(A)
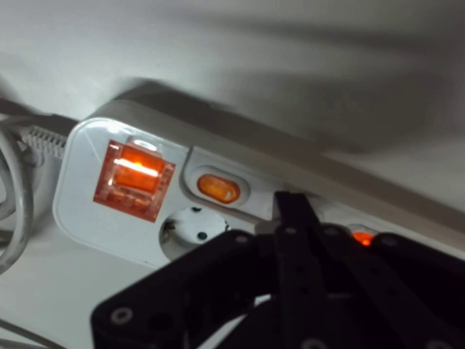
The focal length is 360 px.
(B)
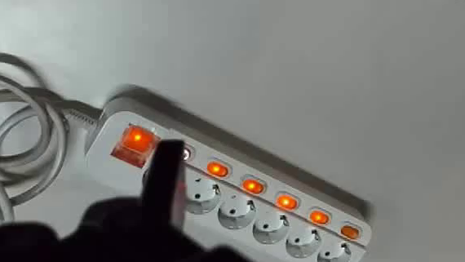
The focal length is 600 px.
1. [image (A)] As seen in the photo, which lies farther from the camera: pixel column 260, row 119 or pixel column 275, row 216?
pixel column 260, row 119
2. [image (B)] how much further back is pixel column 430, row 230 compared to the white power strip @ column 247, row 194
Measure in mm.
113 millimeters
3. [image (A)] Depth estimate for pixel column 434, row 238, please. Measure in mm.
188 millimeters
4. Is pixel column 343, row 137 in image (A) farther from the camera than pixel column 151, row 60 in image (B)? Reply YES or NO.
NO
